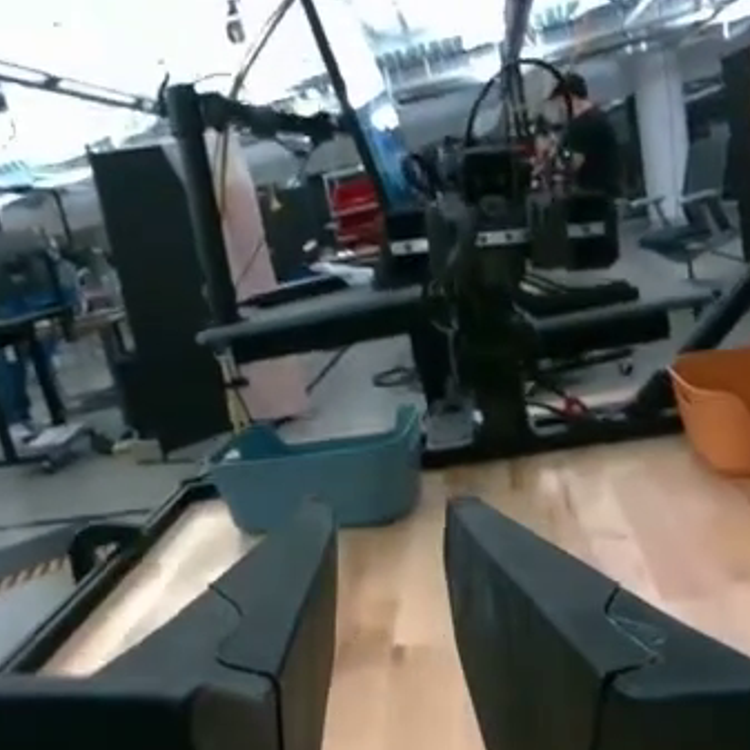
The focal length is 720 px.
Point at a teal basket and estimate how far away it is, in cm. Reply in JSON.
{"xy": [352, 472], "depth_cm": 64.5}
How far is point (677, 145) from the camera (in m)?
4.48
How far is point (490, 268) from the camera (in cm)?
58.8
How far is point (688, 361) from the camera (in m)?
0.69
